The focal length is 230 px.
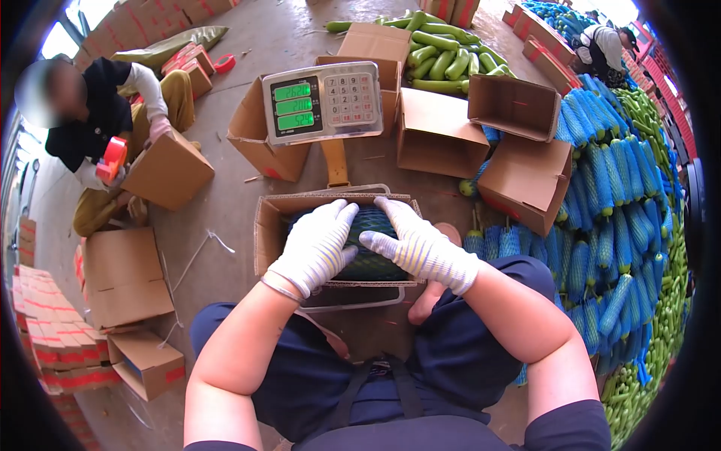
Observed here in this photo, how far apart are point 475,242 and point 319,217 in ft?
1.72

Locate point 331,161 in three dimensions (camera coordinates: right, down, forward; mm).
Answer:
(-56, -165, 656)

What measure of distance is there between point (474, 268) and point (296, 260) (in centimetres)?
20.2

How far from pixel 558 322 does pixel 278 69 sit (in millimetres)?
1194

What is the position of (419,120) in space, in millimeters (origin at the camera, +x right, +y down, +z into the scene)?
(184, -260, 560)

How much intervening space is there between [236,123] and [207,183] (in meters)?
0.33

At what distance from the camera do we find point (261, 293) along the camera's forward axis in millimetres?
240

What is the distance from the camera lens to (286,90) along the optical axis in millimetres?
398

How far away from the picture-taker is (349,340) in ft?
1.98

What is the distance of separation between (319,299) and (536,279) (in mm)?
490

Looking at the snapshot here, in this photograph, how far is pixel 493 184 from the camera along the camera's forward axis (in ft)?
1.84

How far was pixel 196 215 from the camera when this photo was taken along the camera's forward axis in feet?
2.42

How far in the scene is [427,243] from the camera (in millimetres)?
244

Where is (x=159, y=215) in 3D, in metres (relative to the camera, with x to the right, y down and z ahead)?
(-0.826, -0.010, 0.744)

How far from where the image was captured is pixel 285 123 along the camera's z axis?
426 millimetres

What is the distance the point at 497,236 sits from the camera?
58.1 centimetres

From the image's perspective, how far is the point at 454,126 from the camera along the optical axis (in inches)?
21.68
